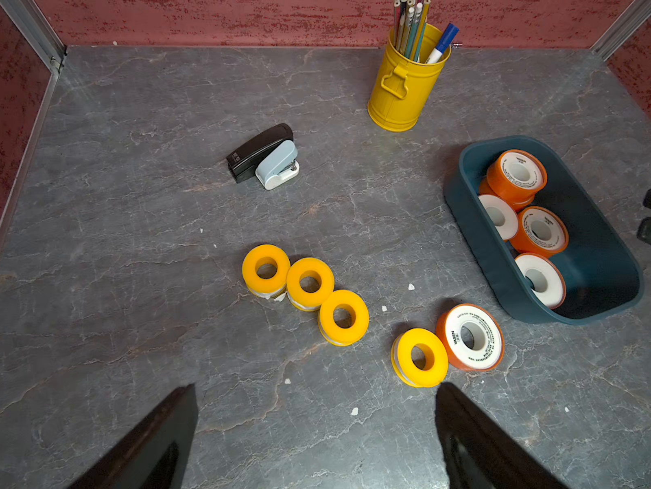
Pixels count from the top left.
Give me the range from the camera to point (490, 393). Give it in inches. About 13.0 inches
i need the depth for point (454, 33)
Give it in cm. About 38.7 centimeters
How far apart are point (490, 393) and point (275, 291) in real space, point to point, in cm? About 27.5 centimeters
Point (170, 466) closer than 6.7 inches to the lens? Yes
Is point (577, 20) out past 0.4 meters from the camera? Yes
